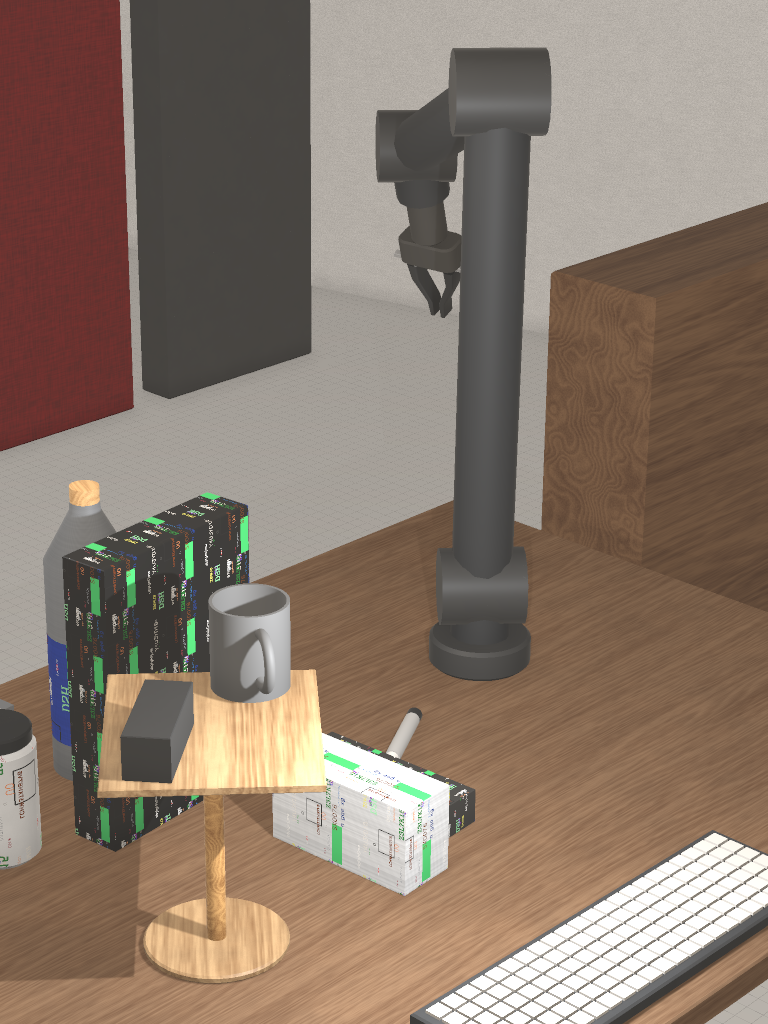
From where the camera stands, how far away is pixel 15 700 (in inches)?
101.48

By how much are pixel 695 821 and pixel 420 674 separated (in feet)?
1.374

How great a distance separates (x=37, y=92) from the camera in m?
4.789

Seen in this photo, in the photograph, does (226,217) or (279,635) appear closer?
(279,635)

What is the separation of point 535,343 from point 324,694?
316.4cm

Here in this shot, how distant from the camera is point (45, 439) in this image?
5053 mm

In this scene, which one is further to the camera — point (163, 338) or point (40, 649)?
point (163, 338)

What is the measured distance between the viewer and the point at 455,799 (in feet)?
7.580

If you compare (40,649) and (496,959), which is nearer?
(496,959)

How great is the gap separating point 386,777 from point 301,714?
192mm

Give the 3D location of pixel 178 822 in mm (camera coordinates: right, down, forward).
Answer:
(-204, 308, 2339)

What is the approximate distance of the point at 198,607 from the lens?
2.295 m

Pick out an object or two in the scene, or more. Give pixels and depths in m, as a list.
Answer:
- mug [249,643]: 2.074 m
- box [370,818]: 2.215 m

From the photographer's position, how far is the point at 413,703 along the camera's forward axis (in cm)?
257.9

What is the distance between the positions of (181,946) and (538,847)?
0.384 m

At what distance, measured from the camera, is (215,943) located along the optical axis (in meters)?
2.126

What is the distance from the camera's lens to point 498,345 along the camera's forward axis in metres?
2.476

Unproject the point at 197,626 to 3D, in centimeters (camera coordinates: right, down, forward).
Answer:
(-18.2, 11.2, 230.1)
